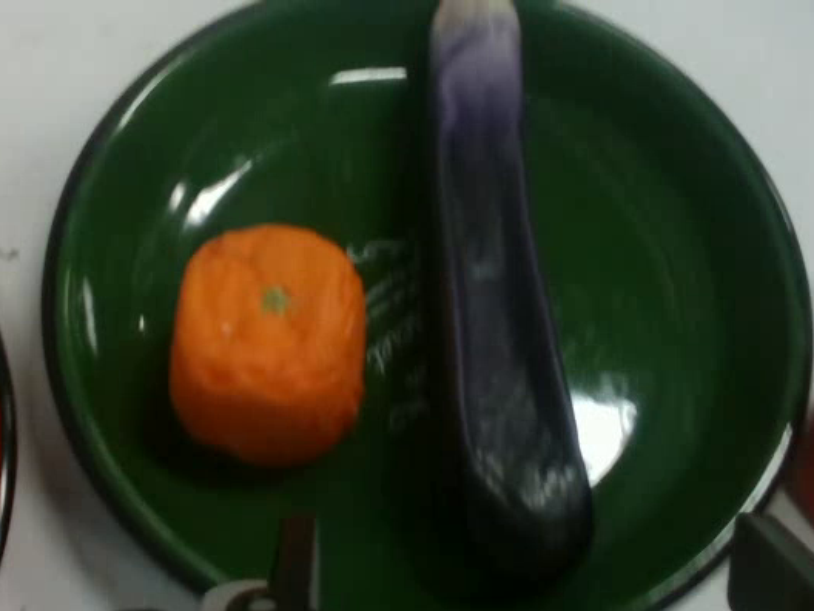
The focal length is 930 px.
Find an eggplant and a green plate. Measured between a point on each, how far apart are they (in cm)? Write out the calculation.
Eggplant: pixel (514, 454), depth ≈ 24.9 cm
Green plate: pixel (284, 114), depth ≈ 31.7 cm
Difference in the image plane ≈ 12.8 cm
Depth difference = 31.7 - 24.9 = 6.8 cm
Straight-line distance = sqrt(difference in the image plane^2 + depth difference^2) = sqrt(12.8^2 + 6.8^2) = 14.5 cm
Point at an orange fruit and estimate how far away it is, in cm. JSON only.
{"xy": [267, 354], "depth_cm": 23.9}
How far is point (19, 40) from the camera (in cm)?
33.0
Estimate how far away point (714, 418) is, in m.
0.287
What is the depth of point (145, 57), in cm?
33.1
